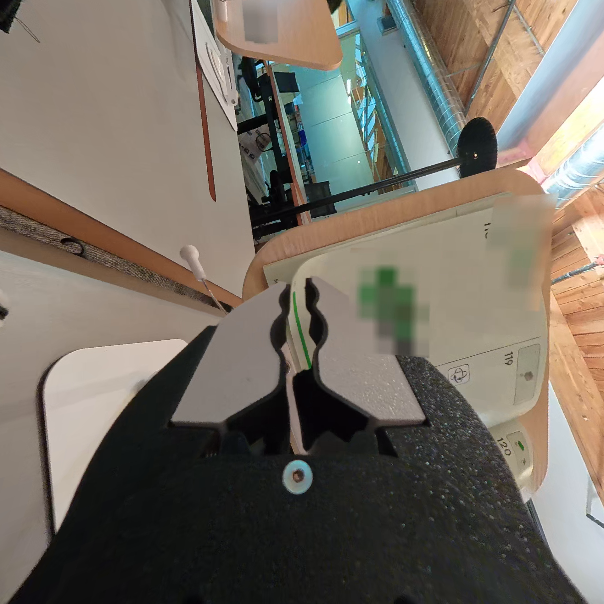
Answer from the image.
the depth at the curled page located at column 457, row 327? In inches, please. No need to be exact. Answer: About 7 inches from the camera.
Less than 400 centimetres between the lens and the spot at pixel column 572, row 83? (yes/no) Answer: Yes.
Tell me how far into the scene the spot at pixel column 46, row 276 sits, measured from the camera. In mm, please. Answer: 191 millimetres or so.
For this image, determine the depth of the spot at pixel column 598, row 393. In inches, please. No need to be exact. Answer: Roughly 113 inches.
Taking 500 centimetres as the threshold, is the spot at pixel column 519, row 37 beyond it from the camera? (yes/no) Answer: No.
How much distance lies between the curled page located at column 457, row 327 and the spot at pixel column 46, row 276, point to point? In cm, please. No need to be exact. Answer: Around 31 centimetres.
